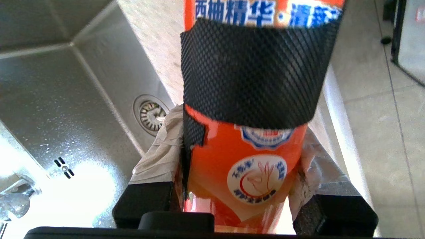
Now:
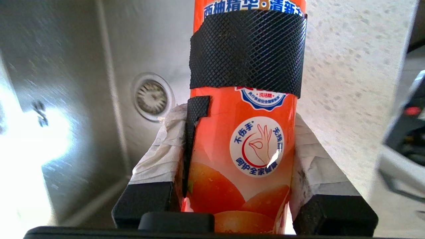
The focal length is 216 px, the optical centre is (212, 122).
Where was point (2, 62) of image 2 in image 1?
[16, 138]
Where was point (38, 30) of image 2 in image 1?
[34, 99]
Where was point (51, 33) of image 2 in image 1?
[46, 97]
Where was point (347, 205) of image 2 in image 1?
on the gripper
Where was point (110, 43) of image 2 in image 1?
[101, 83]
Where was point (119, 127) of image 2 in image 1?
[140, 152]
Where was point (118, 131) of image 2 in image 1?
[141, 156]
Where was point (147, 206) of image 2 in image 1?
on the gripper
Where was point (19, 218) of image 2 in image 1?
out of view
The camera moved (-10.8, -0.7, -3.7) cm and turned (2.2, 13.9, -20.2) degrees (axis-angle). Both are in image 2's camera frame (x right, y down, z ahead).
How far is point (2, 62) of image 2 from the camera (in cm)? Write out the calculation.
In image 1: (16, 138)
Lens distortion: small
Corrected for the turn = (16, 138) rotated by (-2.2, -13.9, 20.2) degrees = (-100, 51)
Parallax in x = -100 - 2 = -102 px
Pixels from centre = -100 - 212 = -312 px
Depth = (focal length · move right - pixels from centre · move ahead) / parallax = (216 · (-10.8) - (-312) · (-3.7)) / (-102) = (-2332.8 - 1154.4) / (-102) = -3487.2 / (-102) = 34.2 cm
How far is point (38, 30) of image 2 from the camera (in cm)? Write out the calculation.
In image 1: (34, 99)
Lens distortion: small
Corrected for the turn = (34, 99) rotated by (-2.2, -13.9, 20.2) degrees = (-49, 15)
Parallax in x = -49 - 38 = -87 px
Pixels from centre = -49 - 212 = -261 px
Depth = (focal length · move right - pixels from centre · move ahead) / parallax = (216 · (-10.8) - (-261) · (-3.7)) / (-87) = (-2332.8 - 965.7) / (-87) = -3298.5 / (-87) = 37.9 cm
